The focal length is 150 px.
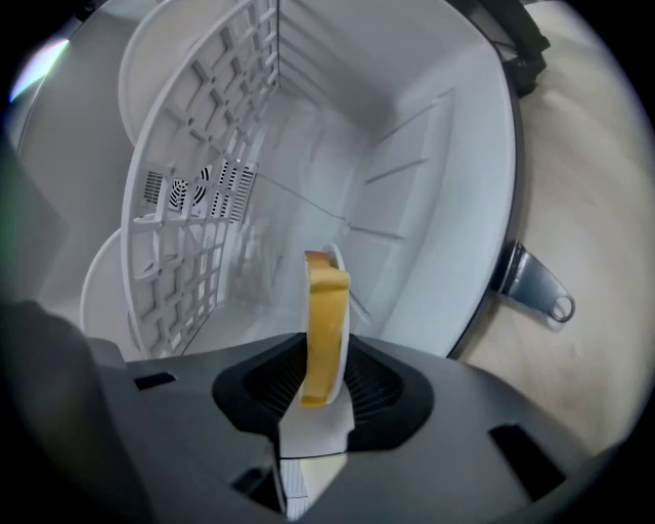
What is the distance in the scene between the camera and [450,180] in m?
0.07

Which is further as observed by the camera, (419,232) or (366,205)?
(366,205)

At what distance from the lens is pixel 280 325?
22.9cm

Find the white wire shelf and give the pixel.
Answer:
(204, 184)

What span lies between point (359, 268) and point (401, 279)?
5.8 centimetres

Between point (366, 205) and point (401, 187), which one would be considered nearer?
point (401, 187)

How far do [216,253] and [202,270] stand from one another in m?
0.04

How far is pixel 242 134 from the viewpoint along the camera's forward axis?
13.3cm

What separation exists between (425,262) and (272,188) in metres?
0.21

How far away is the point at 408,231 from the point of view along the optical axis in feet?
0.33

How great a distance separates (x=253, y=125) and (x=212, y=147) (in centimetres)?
9.4

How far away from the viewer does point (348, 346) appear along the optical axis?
3.70 inches

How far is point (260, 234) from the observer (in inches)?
8.73

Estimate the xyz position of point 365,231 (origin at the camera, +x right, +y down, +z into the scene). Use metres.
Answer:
(0.040, -0.030, 0.157)

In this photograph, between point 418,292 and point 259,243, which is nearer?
point 418,292

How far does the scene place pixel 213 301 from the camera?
196 millimetres

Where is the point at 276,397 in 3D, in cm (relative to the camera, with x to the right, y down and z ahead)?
(-2.8, 7.7, 6.7)

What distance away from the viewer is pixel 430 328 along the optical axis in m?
0.07
